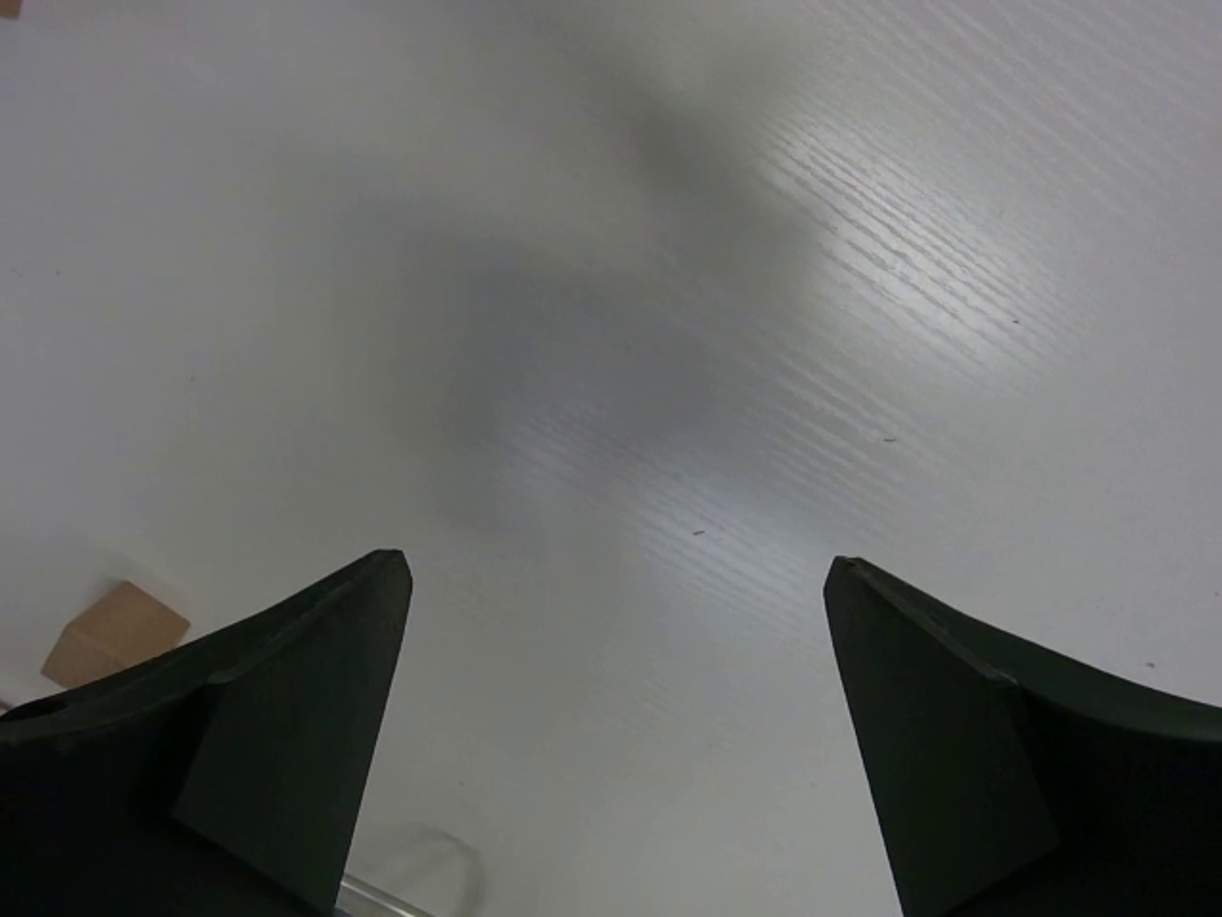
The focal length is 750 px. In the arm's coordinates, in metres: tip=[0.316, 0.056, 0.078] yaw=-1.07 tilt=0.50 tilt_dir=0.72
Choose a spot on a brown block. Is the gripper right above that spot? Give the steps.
Brown block: at (128, 629)
Going straight down, the gripper lands at: (647, 427)
Gap right in the picture ≈ -0.189 m
Gap up in the picture ≈ -0.080 m
Picture right, in the arm's axes = (cos(yaw), sin(yaw)) = (cos(-1.07), sin(-1.07)) = (0.480, -0.877)
Picture up, in the arm's axes = (-sin(yaw), cos(yaw)) = (0.877, 0.480)
Move = gap right × picture right + gap up × picture up = -0.189 × (0.480, -0.877) + (-0.080) × (0.877, 0.480) = (-0.161, 0.127) m
Target = tip + move = (0.316, 0.056) + (-0.161, 0.127) = (0.155, 0.183) m
Length of the move = √((-0.161)² + 0.127²) = 0.205 m
Lined up (within 0.02 m)? 0.205 ≥ 0.02, so no
